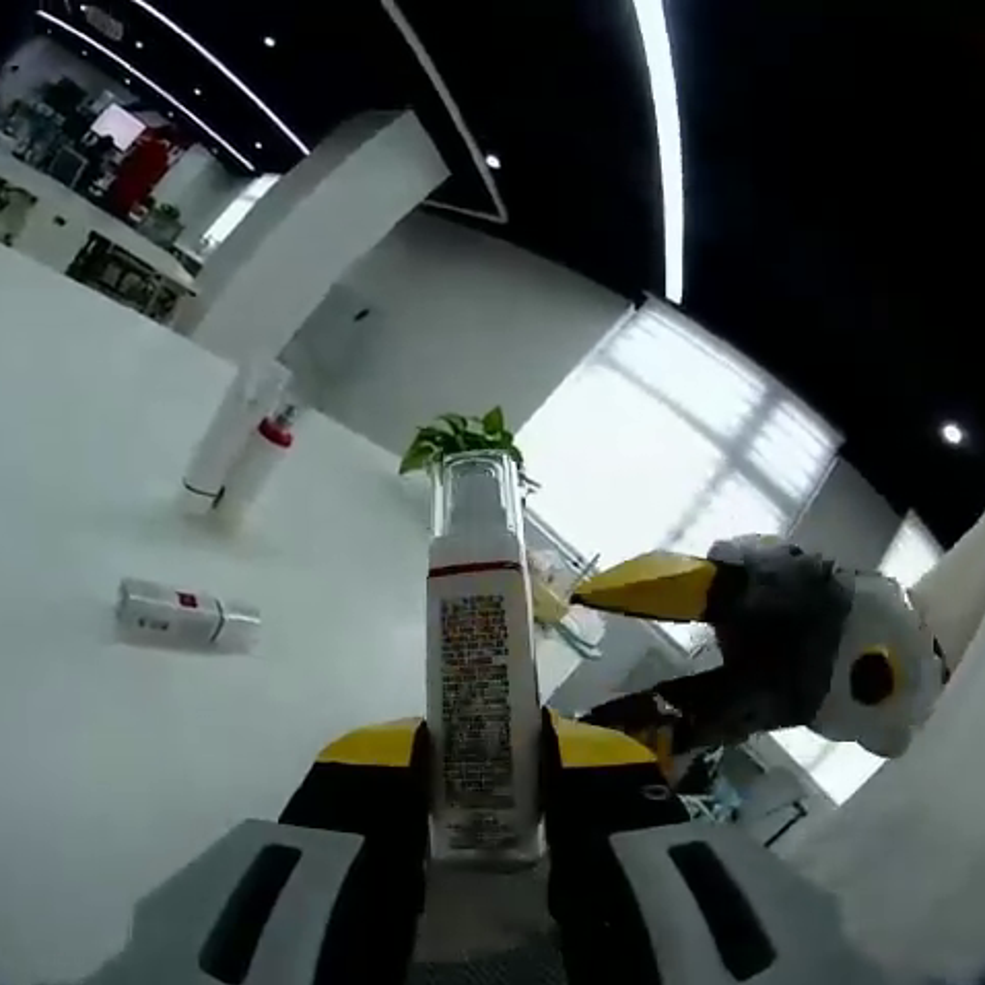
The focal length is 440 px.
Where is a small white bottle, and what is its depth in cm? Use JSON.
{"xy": [485, 711], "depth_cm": 9.8}
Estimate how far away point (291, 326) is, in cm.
256.9
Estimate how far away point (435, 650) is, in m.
0.107
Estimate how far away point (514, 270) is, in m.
2.948
